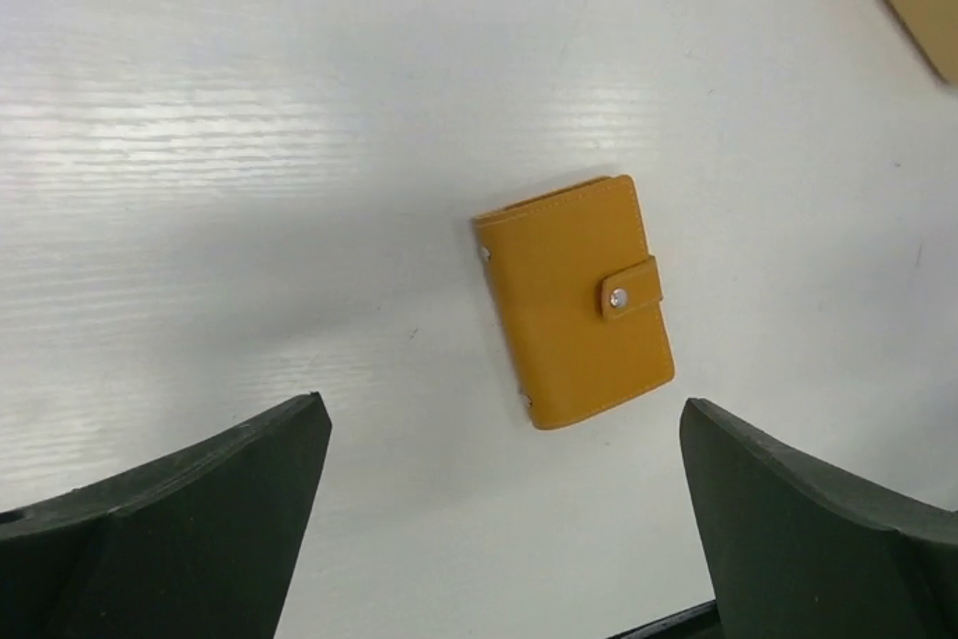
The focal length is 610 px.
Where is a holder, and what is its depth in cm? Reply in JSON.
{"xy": [574, 298], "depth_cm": 27.3}
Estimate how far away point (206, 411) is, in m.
0.235
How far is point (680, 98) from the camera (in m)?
0.298
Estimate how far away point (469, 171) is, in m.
0.260
